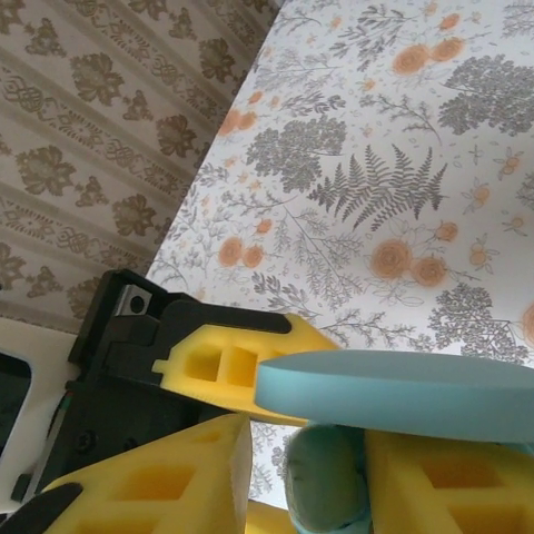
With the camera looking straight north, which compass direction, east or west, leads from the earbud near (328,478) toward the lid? east
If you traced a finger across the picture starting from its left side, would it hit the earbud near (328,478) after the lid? no
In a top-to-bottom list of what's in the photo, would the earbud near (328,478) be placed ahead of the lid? no
